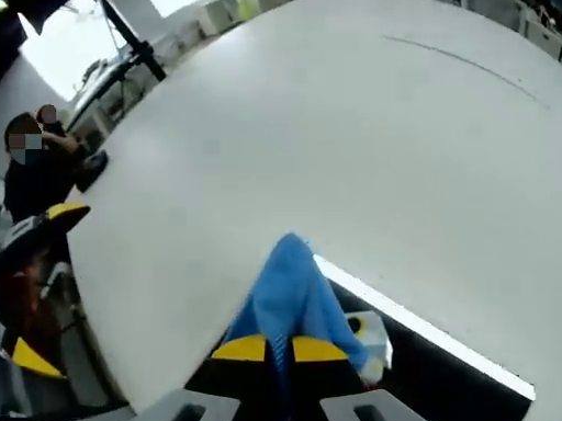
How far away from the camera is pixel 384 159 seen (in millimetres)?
166

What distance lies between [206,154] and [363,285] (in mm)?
196

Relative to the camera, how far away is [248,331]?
10.2 centimetres

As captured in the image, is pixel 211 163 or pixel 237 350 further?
pixel 211 163

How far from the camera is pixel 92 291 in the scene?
7.76 inches

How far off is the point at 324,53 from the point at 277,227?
278mm

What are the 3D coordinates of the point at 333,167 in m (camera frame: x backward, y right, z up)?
(-0.177, 0.041, 0.034)

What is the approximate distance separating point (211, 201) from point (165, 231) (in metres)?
0.055

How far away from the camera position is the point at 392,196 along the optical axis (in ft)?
0.494

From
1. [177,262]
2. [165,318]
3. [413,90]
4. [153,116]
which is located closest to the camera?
[165,318]

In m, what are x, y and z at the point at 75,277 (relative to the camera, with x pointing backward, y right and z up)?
(-0.223, -0.295, -0.090)

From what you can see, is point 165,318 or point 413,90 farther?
point 413,90

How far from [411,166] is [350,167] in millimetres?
49

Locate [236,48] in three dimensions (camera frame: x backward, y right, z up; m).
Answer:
(-0.394, -0.086, 0.344)

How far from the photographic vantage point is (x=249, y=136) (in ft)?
0.732

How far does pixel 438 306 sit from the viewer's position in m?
0.108

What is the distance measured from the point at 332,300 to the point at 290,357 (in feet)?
0.138

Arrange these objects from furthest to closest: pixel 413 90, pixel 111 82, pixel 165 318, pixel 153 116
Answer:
pixel 111 82, pixel 153 116, pixel 413 90, pixel 165 318

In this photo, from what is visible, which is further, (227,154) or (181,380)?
(227,154)

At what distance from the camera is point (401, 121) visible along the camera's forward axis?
0.181 meters

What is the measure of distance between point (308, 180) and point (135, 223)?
7.48 inches

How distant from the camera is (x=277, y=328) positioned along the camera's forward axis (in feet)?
0.313

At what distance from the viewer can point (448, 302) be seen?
0.350 ft
